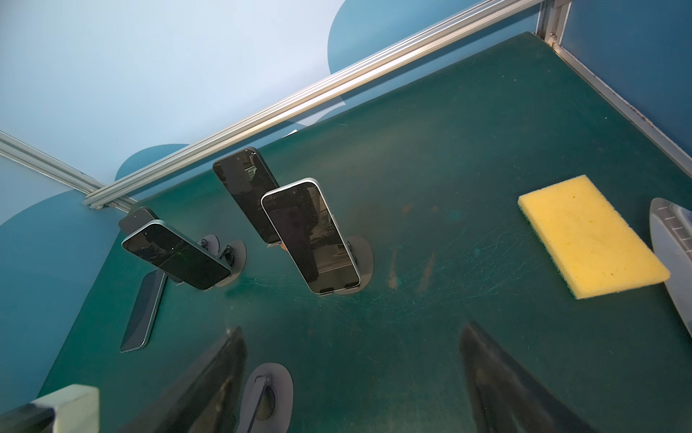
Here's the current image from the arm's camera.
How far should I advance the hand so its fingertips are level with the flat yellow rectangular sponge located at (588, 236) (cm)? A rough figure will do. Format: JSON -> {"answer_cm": 14}
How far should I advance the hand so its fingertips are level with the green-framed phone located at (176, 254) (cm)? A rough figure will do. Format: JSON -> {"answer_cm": 24}
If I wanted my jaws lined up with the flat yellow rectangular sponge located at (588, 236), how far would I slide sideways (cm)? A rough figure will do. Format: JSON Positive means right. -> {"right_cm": 25}
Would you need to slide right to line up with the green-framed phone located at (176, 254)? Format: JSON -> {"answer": false}
